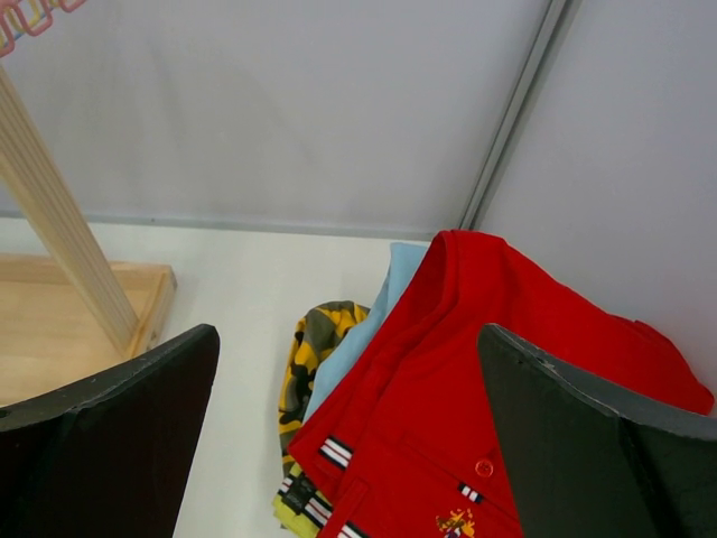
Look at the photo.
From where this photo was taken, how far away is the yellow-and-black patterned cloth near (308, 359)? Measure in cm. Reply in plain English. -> Measured from the camera, the yellow-and-black patterned cloth near (308, 359) is 46.9 cm away.
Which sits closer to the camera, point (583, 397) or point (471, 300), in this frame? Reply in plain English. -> The nearer to the camera, of point (583, 397) and point (471, 300), is point (583, 397).
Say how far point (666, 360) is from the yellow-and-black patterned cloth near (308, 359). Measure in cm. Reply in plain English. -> Between point (666, 360) and the yellow-and-black patterned cloth near (308, 359), the distance is 32.4 cm.
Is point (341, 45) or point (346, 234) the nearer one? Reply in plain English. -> Comparing point (341, 45) and point (346, 234), the smaller distance from the camera belongs to point (341, 45).
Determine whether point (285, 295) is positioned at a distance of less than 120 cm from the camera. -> Yep
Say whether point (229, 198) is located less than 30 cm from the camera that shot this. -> Nope
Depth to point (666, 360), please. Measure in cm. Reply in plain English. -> In camera coordinates, point (666, 360) has a depth of 34.7 cm.
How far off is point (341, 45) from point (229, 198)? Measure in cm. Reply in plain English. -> In the real scene, point (229, 198) and point (341, 45) are separated by 32.5 cm, point to point.
